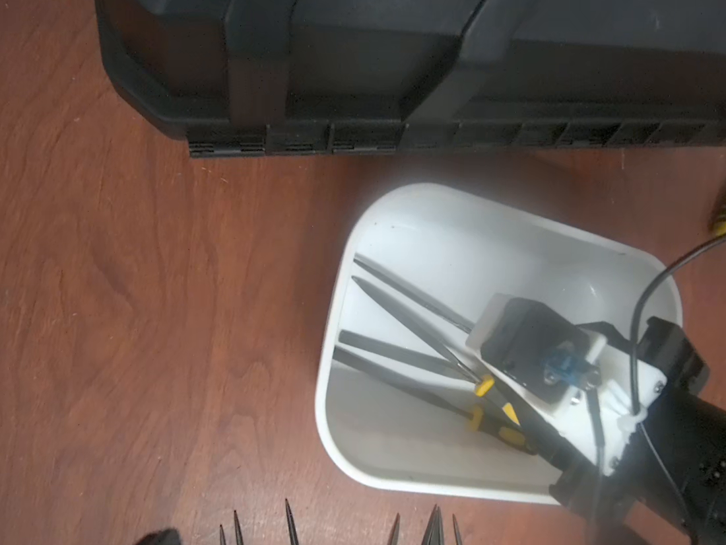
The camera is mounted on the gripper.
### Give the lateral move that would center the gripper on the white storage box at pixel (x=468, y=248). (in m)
0.06m to the right, roughly.

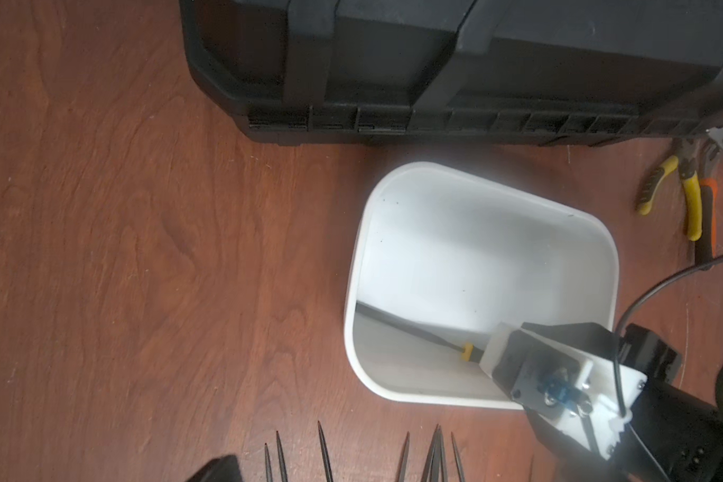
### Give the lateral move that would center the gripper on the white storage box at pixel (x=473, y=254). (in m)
0.06m to the right, roughly.

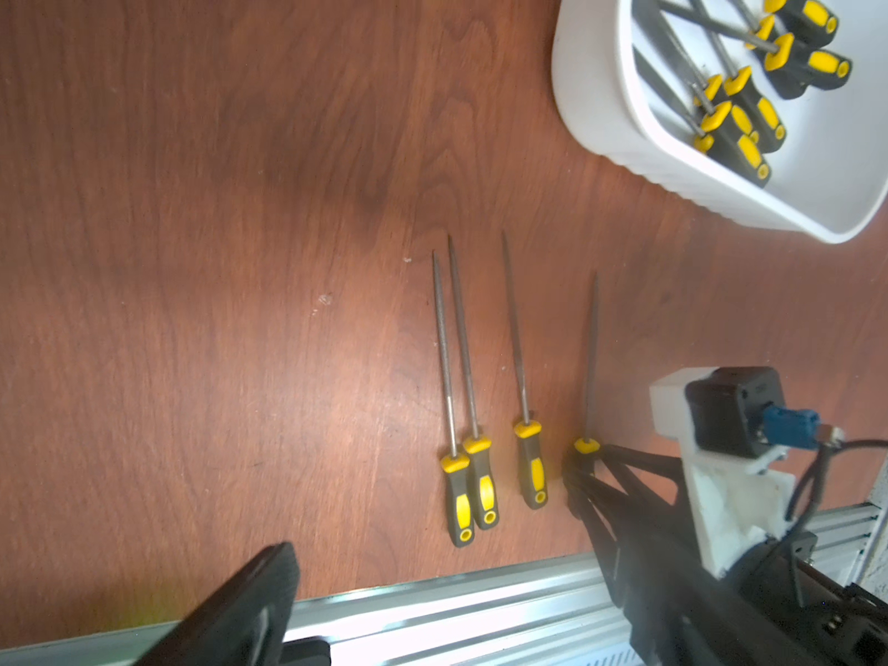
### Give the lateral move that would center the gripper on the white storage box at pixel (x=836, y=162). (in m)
0.26m to the right, roughly.

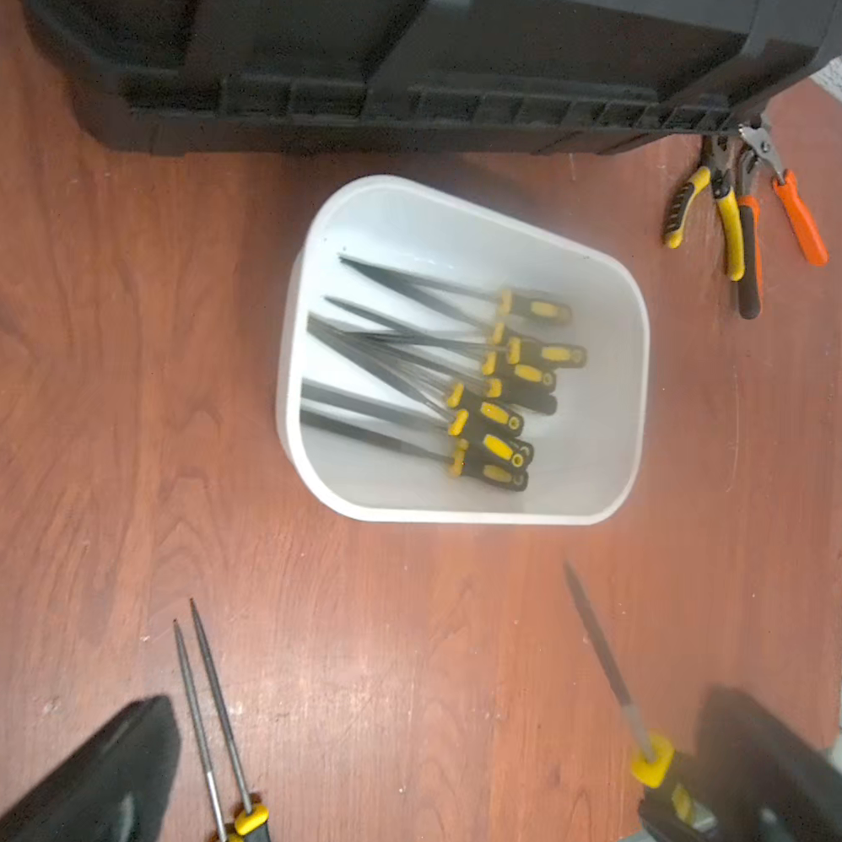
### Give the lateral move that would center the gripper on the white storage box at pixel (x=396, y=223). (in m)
0.03m to the left, roughly.

